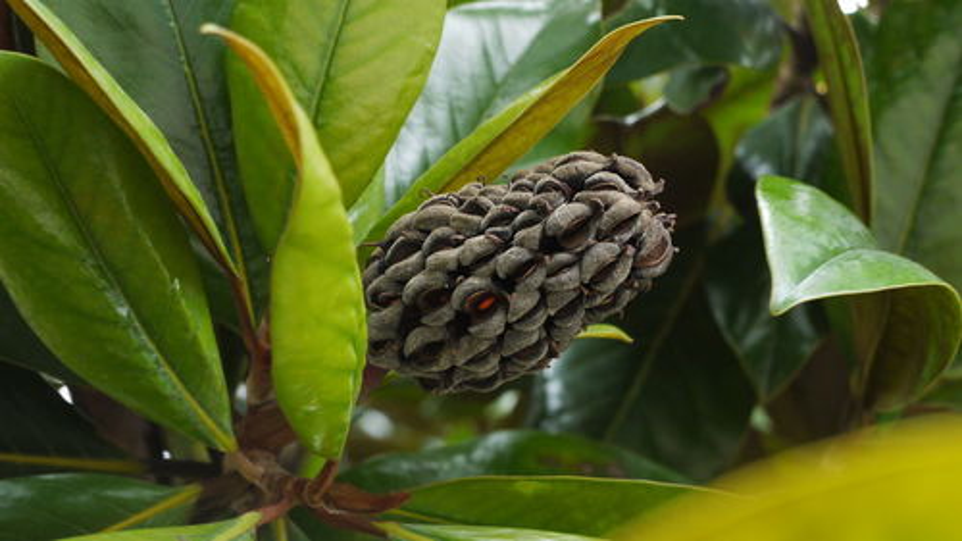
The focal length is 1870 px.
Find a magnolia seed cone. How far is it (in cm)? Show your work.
Location: (514, 272)
Opposite edges: (368, 349), (660, 187)
Size in the image = sqrt((660 - 368)^2 + (349 - 187)^2) = 334 px
True size ≈ 9.9 cm
Depth = focal length * true size / size in the image = 1870 * 9.9 / 334 = 55.4 cm
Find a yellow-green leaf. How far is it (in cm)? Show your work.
Location: (312, 280)
Opposite edges: (254, 45), (335, 457)
Size in the image = sqrt((335 - 254)^2 + (457 - 45)^2) = 420 px
True size ≈ 11.5 cm
Depth = focal length * true size / size in the image = 1870 * 11.5 / 420 = 51.2 cm
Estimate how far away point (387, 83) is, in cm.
59.1
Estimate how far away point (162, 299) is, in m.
0.578
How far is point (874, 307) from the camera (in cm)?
73.9
